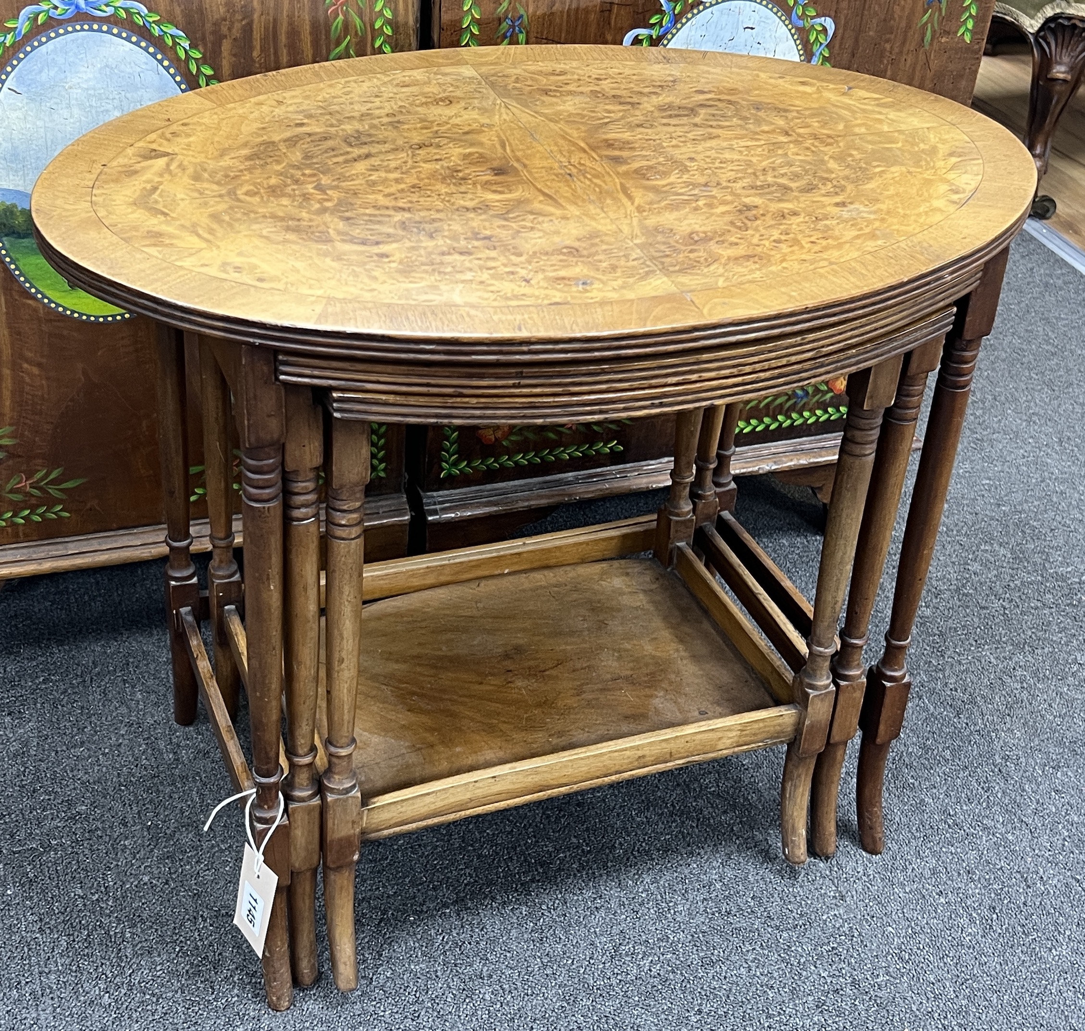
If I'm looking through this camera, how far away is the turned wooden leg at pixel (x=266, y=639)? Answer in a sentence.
The distance from the camera to the turned wooden leg at pixel (x=266, y=639) comes out to 1.37 m.

